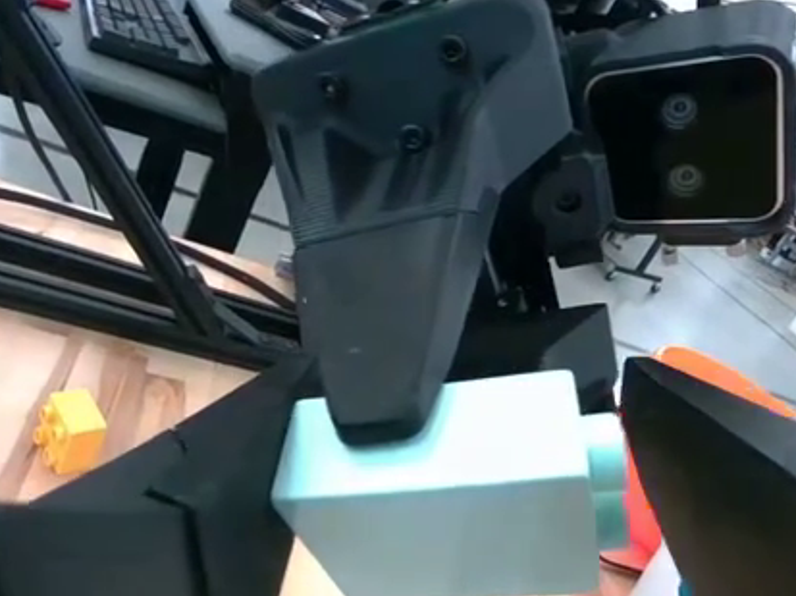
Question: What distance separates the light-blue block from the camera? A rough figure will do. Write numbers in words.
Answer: eight centimetres

